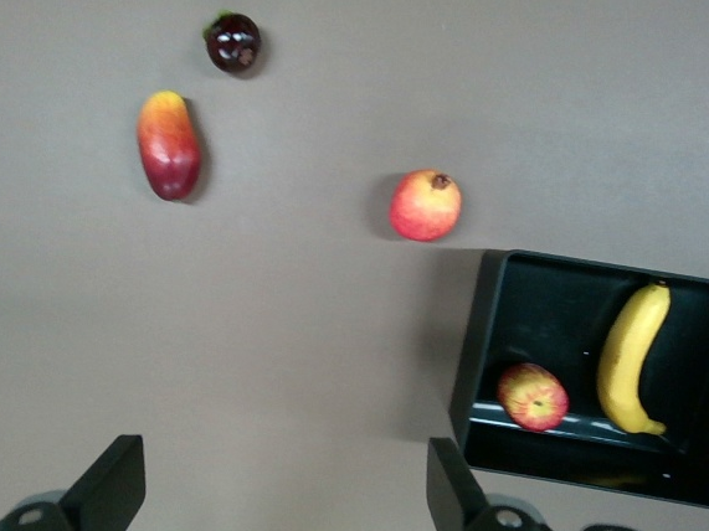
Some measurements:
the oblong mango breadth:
63 millimeters
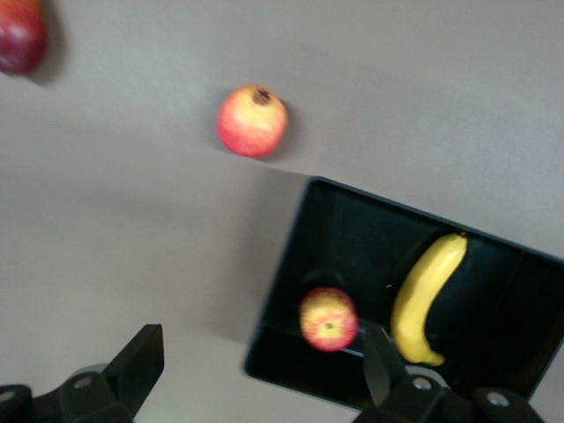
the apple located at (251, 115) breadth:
72 millimeters
